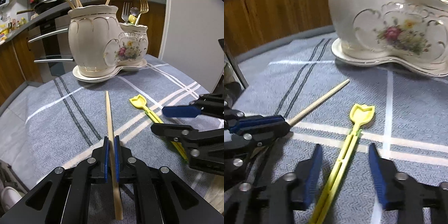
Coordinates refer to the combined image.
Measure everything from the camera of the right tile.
The real-world distance between the chopstick near (321,101) and the holder near (395,23) is approximately 12.5 cm.
The chopstick near (321,101) sits 17.8 cm from the camera.
Point (446,49) lies at roughly 13.1 cm from the camera.
The camera's distance to the yellow tulip-headed utensil near (362,114) comes out to 15.7 cm.
The range from the camera to the holder near (395,23) is 13.8 cm.
The yellow tulip-headed utensil near (362,114) and point (299,55) are 16.8 cm apart.
